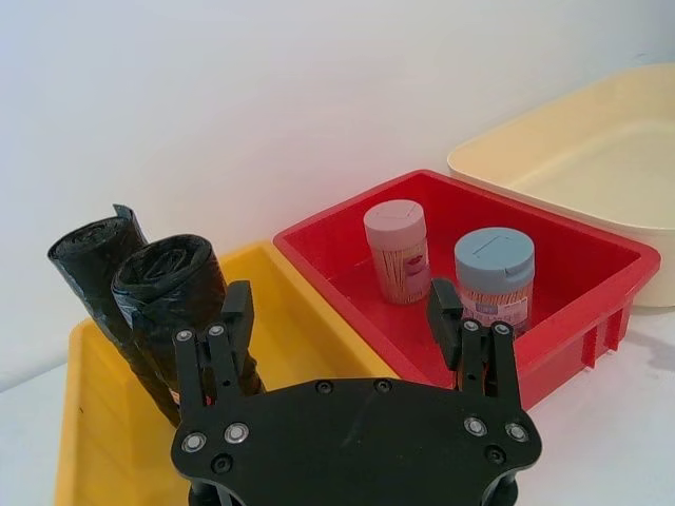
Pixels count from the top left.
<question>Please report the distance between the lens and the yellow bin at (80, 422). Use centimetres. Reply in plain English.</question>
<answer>Along the camera's viewing axis, the yellow bin at (80, 422) is 25.2 cm out.</answer>
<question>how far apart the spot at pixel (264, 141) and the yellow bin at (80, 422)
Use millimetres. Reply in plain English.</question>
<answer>Measured in 3D, the distance from the spot at pixel (264, 141) to the yellow bin at (80, 422) is 288 mm.</answer>
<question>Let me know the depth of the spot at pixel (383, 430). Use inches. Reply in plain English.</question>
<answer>The estimated depth of the spot at pixel (383, 430) from the camera is 4.0 in.</answer>
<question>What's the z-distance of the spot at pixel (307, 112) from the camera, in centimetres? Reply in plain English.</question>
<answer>The range from the camera to the spot at pixel (307, 112) is 42.8 cm.</answer>
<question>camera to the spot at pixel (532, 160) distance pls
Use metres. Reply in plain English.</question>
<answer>The depth of the spot at pixel (532, 160) is 0.495 m.</answer>
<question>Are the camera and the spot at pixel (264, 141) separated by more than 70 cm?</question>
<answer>No.</answer>
